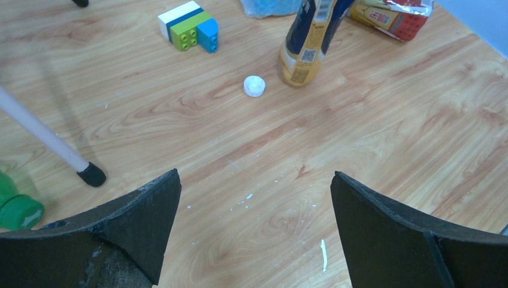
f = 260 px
Tell me the distance between the camera and the green bottle. Give it in centimeters.
23.0 centimeters
How distant is the white cap from the gripper fingertips, in centimeters?
24.1 centimeters
sideways offset the green bottle vs gripper
Give it in centimeters.
Left 21.1 centimeters
